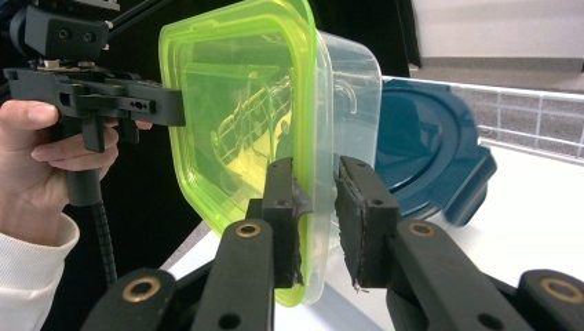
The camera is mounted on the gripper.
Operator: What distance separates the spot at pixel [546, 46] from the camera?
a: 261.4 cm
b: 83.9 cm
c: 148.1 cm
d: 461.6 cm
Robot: c
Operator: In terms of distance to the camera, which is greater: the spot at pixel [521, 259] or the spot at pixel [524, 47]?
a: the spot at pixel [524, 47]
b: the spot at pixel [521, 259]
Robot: a
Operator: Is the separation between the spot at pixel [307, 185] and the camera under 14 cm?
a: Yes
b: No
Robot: a
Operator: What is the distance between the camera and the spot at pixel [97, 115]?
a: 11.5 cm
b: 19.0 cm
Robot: b
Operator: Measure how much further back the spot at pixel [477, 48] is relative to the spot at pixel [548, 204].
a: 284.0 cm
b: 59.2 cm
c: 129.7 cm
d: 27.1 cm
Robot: c
